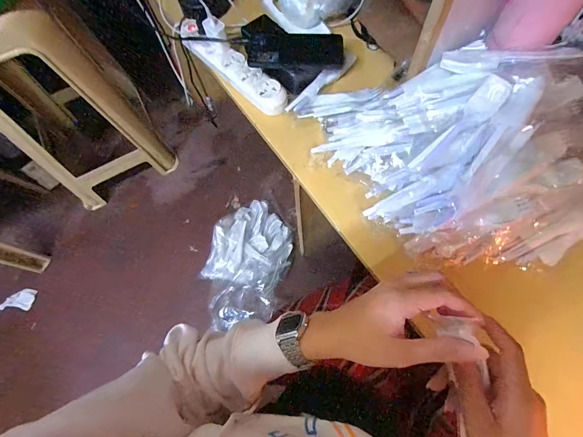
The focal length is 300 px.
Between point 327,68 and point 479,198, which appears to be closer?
point 479,198

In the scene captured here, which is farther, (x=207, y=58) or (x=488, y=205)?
(x=207, y=58)

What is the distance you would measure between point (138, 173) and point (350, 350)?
3.534ft

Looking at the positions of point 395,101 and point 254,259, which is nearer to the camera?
point 395,101

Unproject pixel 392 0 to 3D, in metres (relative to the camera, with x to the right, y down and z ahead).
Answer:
(0.187, -0.403, 0.556)

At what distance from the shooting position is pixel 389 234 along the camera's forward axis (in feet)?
1.393

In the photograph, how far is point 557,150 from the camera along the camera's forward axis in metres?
0.383

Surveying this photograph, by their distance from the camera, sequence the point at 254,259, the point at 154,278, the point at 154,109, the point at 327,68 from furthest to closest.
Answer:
the point at 154,278 → the point at 154,109 → the point at 254,259 → the point at 327,68

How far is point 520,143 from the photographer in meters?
0.378

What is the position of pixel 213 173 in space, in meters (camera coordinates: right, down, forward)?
(-0.312, -0.179, 1.198)

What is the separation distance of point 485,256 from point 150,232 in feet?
3.857

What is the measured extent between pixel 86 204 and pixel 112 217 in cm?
9.9

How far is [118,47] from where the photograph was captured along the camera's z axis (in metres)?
0.908

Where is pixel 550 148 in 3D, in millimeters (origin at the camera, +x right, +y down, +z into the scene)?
(329, -89, 383)

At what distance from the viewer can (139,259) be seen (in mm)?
1235

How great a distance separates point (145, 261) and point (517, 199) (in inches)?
49.52

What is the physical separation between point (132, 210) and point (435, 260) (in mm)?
1114

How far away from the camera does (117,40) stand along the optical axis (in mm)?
897

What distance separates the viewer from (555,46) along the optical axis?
385 mm

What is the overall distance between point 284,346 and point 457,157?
0.317 m

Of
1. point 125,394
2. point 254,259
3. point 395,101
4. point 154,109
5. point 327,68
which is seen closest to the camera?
point 125,394

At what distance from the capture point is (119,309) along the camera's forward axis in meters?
1.190

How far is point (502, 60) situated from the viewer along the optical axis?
1.320 feet
